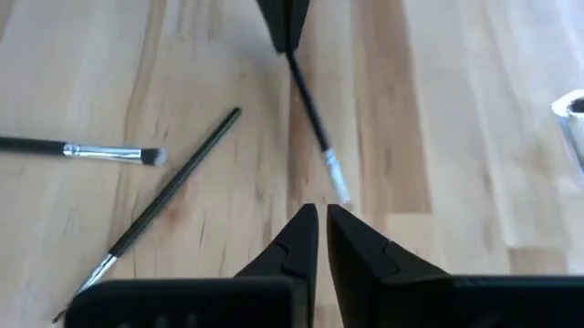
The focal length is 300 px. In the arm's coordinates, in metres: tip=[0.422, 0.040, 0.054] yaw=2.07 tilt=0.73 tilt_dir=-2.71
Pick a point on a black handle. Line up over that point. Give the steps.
Black handle: at (33, 146)
Spot straight below the gripper: (308, 236)
Gap right in the image ≈ -0.154 m
Gap up in the image ≈ 0.045 m
Image right, in the arm's axes = (cos(yaw), sin(yaw)) = (cos(2.07), sin(2.07)) = (-0.479, 0.878)
Image up, in the arm's axes = (-sin(yaw), cos(yaw)) = (-0.878, -0.479)
Move = gap right × image right + gap up × image up = -0.154 × (-0.479, 0.878) + 0.045 × (-0.878, -0.479) = (0.034, -0.157) m
Target = tip + move = (0.422, 0.040) + (0.034, -0.157) = (0.456, -0.117) m
Length of the move = √(0.034² + (-0.157)²) = 0.161 m
Lined up before the move (within 0.02 m)? 0.161 ≥ 0.02, so no
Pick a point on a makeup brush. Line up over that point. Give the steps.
Makeup brush: at (149, 156)
Spot straight below the gripper: (308, 236)
Gap right in the image ≈ -0.091 m
Gap up in the image ≈ 0.042 m
Image right, in the arm's axes = (cos(yaw), sin(yaw)) = (cos(2.07), sin(2.07)) = (-0.479, 0.878)
Image up, in the arm's axes = (-sin(yaw), cos(yaw)) = (-0.878, -0.479)
Move = gap right × image right + gap up × image up = -0.091 × (-0.479, 0.878) + 0.042 × (-0.878, -0.479) = (0.007, -0.100) m
Target = tip + move = (0.422, 0.040) + (0.007, -0.100) = (0.429, -0.060) m
Length of the move = √(0.007² + (-0.100)²) = 0.100 m
Lined up before the move (within 0.02 m)? 0.100 ≥ 0.02, so no
